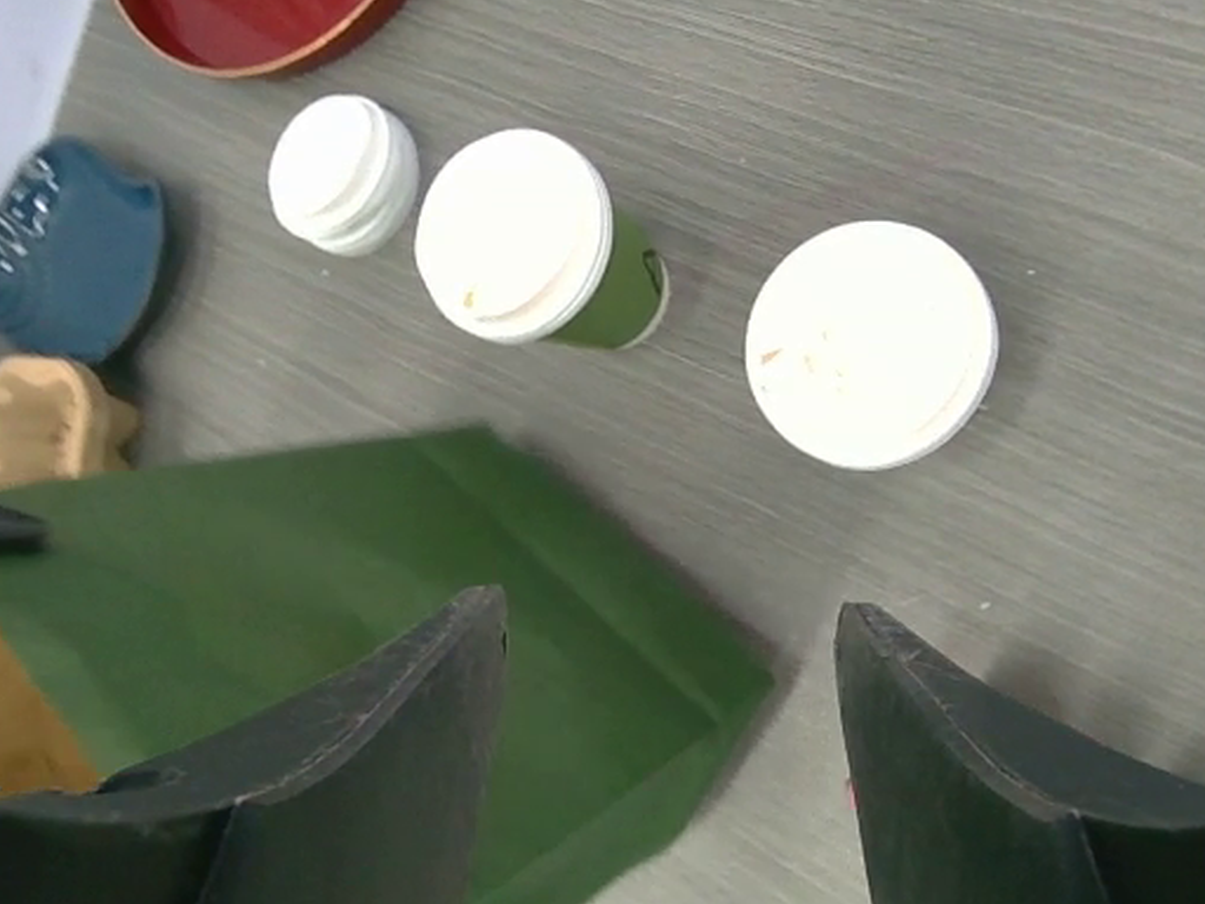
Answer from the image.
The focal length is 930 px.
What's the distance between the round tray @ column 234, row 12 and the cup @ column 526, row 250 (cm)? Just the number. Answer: 38.3
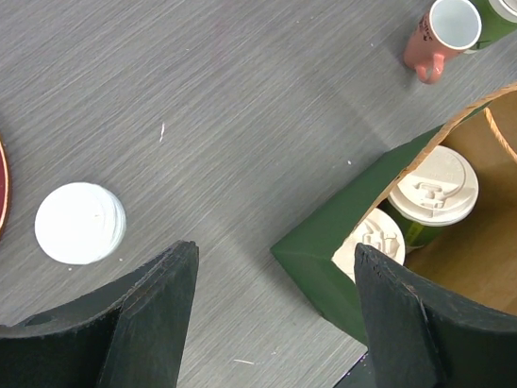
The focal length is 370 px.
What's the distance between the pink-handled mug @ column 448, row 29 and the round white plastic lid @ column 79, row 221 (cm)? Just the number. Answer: 48.6
